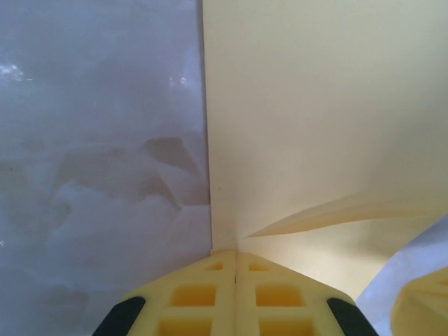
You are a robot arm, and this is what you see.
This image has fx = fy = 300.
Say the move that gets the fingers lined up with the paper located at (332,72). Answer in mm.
28 millimetres to the right, then 57 millimetres up.
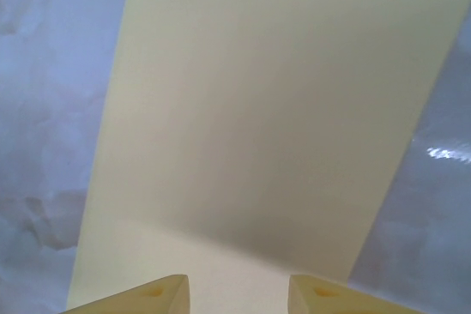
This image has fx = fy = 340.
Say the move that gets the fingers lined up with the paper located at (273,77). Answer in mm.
10 millimetres to the right, then 52 millimetres up.
